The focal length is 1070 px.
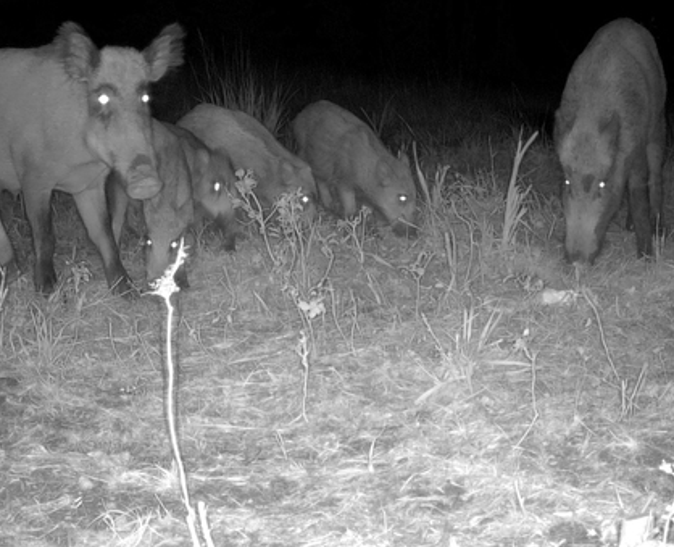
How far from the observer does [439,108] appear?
12.4 metres

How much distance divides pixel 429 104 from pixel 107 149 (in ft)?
23.1

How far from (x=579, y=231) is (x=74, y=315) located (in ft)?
10.2

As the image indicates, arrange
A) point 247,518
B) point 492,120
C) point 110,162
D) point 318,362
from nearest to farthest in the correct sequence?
point 247,518 → point 318,362 → point 110,162 → point 492,120

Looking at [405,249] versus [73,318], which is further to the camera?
[405,249]

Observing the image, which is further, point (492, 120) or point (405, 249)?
point (492, 120)

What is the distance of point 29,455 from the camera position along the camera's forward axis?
449cm

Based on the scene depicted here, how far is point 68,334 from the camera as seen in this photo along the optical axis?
5689mm

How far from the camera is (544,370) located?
5120mm

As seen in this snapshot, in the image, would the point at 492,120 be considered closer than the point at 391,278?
No

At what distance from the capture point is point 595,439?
4.46 metres

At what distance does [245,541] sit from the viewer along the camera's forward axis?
3831mm

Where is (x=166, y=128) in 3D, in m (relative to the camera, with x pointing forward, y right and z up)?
(7.15, -1.13, 0.97)

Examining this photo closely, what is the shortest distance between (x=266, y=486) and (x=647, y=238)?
146 inches

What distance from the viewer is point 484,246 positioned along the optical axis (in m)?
6.42

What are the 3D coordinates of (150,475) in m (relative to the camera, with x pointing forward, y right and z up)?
(4.30, -0.73, -0.79)

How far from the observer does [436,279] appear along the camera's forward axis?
6.40m

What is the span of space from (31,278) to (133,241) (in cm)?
118

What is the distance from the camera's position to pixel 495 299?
594 centimetres

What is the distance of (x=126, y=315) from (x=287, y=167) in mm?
2426

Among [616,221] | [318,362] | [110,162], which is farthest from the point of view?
[616,221]

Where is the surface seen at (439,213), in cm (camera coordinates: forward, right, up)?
(729, 70, 41)

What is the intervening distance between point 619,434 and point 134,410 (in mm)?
2116
